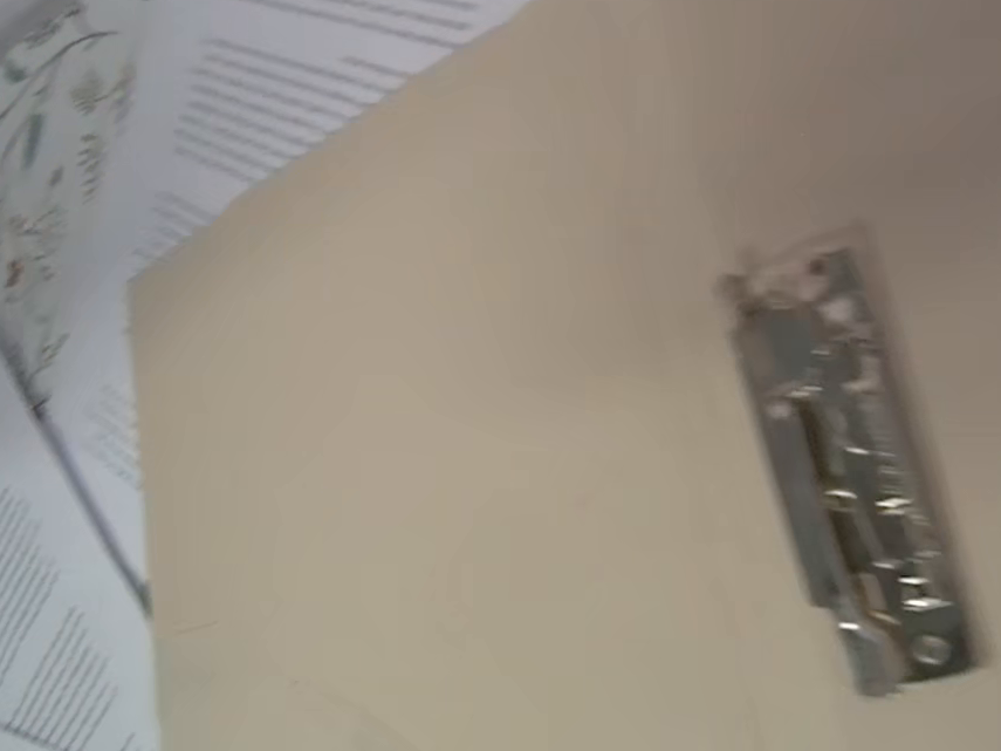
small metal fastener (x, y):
(856, 469)
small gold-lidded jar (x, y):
No small gold-lidded jar visible
